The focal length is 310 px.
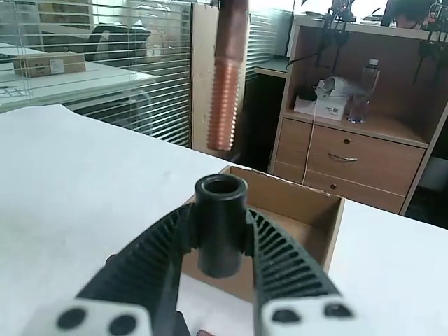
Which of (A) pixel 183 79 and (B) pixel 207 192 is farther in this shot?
(A) pixel 183 79

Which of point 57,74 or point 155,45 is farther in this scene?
point 155,45

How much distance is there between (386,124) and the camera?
3.649 feet

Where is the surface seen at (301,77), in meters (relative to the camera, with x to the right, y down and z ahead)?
(0.254, -0.326, 1.133)

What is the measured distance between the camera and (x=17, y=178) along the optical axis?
436 mm

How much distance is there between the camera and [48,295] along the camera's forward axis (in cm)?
27.6

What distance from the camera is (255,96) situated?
60.60 inches

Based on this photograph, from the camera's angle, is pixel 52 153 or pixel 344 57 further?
pixel 344 57

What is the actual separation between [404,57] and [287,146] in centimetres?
51.4

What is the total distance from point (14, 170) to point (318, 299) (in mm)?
496

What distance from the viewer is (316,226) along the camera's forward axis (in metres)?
0.392

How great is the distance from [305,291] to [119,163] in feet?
1.501

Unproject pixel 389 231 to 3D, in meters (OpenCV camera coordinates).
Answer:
(0.203, 0.081, 0.407)

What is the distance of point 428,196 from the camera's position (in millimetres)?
1648

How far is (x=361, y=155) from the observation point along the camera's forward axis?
1.068 meters

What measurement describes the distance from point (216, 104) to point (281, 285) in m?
0.065

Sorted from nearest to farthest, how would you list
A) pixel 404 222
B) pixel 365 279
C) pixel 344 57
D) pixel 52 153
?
pixel 365 279 < pixel 404 222 < pixel 52 153 < pixel 344 57

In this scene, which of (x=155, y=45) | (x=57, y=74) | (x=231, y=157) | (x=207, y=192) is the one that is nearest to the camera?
(x=207, y=192)

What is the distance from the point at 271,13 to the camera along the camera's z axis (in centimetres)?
147.6

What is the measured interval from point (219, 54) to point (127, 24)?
97.8cm

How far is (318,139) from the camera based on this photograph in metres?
1.102

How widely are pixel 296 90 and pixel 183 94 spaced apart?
0.409 metres

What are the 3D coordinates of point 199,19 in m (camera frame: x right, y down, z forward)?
(-0.105, -0.501, 1.064)
